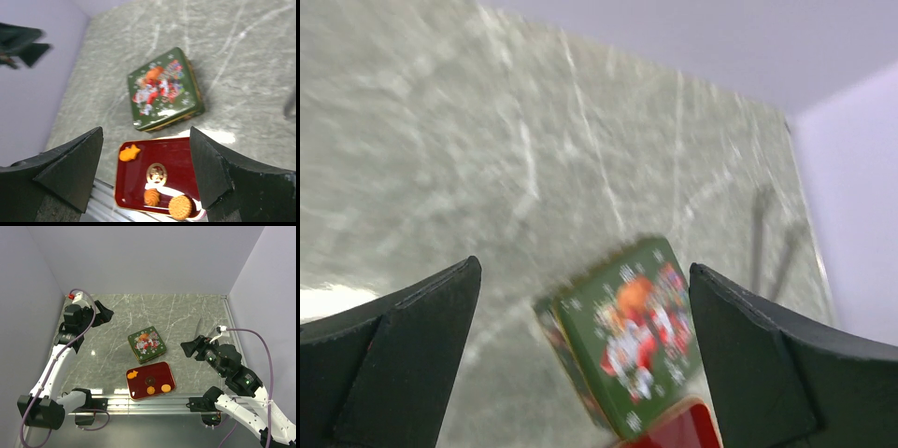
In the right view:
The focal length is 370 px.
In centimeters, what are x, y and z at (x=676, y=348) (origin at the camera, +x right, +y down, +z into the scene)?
(9.2, 14.2, 42.2)

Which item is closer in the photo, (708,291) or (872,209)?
(708,291)

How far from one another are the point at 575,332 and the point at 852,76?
789mm

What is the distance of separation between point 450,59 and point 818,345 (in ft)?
1.578

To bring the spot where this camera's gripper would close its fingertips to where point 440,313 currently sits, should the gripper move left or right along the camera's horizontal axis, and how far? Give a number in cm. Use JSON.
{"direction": "left", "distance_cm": 4.3}

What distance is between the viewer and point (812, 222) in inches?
31.09

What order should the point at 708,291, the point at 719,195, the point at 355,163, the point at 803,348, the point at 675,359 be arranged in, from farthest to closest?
the point at 719,195
the point at 675,359
the point at 355,163
the point at 708,291
the point at 803,348

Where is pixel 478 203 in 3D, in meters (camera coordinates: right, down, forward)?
(-0.133, -0.025, 0.407)

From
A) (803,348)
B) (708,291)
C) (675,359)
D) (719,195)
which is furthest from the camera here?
(719,195)

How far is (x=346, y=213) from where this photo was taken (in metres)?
0.338

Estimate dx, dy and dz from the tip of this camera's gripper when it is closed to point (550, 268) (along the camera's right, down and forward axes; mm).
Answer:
(-51, 32, 284)

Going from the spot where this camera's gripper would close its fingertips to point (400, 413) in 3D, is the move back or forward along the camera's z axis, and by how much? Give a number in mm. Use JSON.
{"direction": "back", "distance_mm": 59}

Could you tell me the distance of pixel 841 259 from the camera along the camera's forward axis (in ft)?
2.568

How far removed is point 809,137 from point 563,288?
73.8cm

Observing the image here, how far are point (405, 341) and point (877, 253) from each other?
2.895 feet

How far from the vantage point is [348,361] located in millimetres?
72

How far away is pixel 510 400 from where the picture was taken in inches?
14.62

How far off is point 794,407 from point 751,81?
78.6 centimetres

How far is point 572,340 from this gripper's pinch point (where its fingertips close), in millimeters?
231

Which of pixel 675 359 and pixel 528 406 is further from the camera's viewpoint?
pixel 675 359

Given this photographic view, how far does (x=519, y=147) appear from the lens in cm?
45.3

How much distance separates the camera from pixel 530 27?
0.513 metres

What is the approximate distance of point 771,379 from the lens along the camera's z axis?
0.258 feet

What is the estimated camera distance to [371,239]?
1.126 ft

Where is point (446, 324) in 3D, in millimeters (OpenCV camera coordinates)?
(-49, 32, 118)

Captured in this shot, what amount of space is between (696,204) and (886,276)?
1.453 ft

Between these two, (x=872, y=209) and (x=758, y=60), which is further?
(x=872, y=209)
